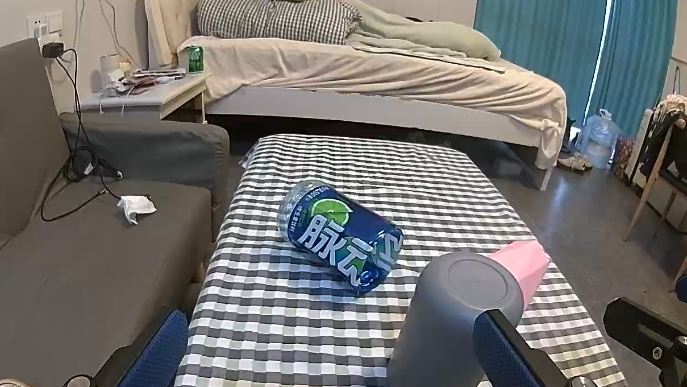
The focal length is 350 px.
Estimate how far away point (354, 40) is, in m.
1.810
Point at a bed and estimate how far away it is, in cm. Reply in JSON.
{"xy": [371, 78], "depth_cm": 149.6}
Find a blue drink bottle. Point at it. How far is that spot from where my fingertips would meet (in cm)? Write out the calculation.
Where the fingertips would meet: at (328, 302), depth ≈ 13.1 cm
Blue drink bottle: at (342, 243), depth ≈ 29.7 cm
Ahead = object depth − fingertip depth = 29.7 − 13.1 = 16.6 cm
Right of the fingertips ≈ 1.2 cm
Down from the fingertips ≈ -0.7 cm
Total distance = √(ahead² + right² + down²) = √(16.6² + 1.2² + (-0.7)²) = 16.7 cm
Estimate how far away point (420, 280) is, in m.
0.196
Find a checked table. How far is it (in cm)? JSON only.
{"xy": [320, 380], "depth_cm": 23.5}
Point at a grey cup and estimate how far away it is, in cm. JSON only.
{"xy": [448, 326], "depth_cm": 17.5}
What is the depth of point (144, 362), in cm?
7.8
